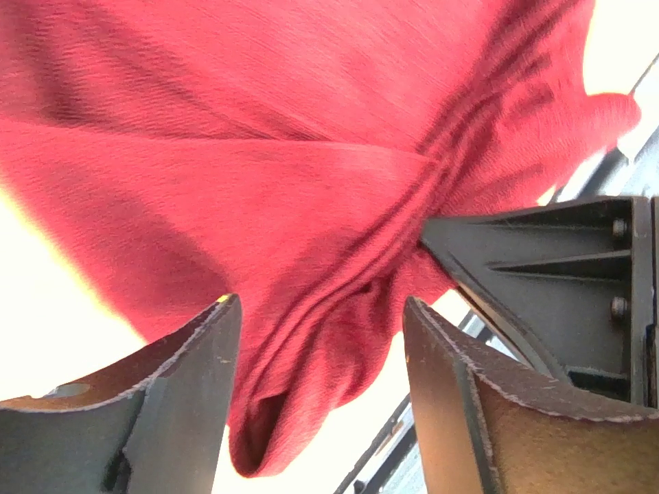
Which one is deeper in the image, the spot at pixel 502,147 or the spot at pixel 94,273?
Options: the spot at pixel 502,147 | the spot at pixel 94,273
the spot at pixel 502,147
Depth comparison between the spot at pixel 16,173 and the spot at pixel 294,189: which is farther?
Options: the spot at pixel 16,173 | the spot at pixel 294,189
the spot at pixel 294,189
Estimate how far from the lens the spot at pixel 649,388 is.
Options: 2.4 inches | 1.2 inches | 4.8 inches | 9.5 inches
4.8 inches
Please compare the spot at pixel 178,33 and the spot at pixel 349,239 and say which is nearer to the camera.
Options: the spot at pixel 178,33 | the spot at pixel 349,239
the spot at pixel 178,33
